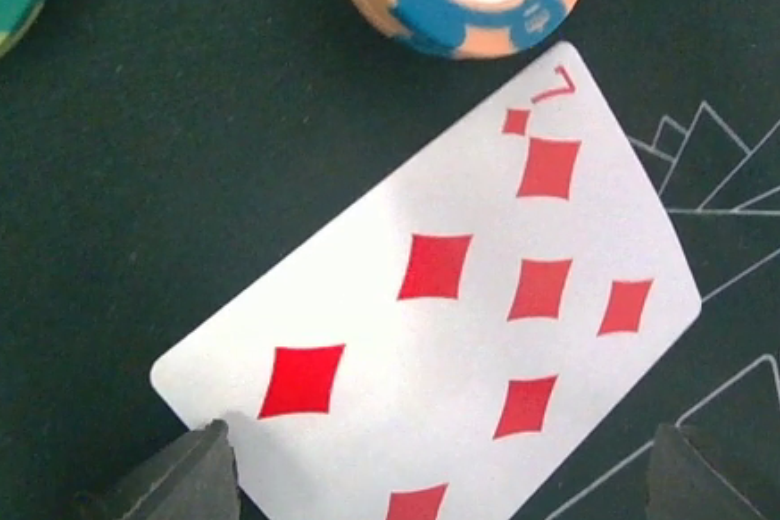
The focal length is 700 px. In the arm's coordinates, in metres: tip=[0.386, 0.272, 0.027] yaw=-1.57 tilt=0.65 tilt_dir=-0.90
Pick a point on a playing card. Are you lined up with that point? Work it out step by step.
Playing card: pixel (413, 370)
Spot straight below the gripper: (395, 430)
Gap right in the picture ≈ 0.003 m
Gap up in the picture ≈ 0.009 m
Picture right, in the arm's axes = (cos(yaw), sin(yaw)) = (cos(-1.57), sin(-1.57)) = (0.001, -1.000)
Picture up, in the arm's axes = (-sin(yaw), cos(yaw)) = (1.000, 0.001)
Move = gap right * picture right + gap up * picture up = 0.003 * (0.001, -1.000) + 0.009 * (1.000, 0.001) = (0.009, -0.003) m
New position = tip + move = (0.386, 0.272) + (0.009, -0.003) = (0.395, 0.269) m
Distance to move = sqrt(0.009^2 + (-0.003)^2) = 0.009 m
Lined up (within 0.02 m)? 0.009 < 0.02, so yes
